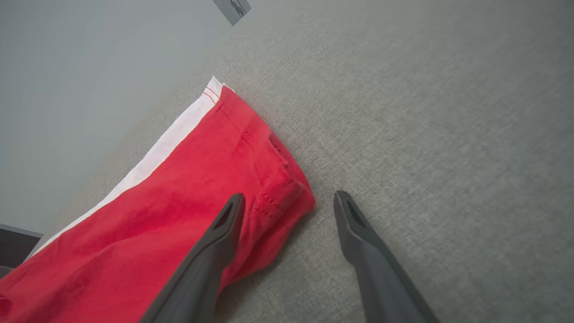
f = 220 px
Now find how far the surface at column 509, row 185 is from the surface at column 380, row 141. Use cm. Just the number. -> 4.9
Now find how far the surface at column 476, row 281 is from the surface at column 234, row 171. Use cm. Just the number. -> 12.5
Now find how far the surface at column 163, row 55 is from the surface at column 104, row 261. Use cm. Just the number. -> 59.7
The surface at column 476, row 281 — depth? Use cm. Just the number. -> 7.1
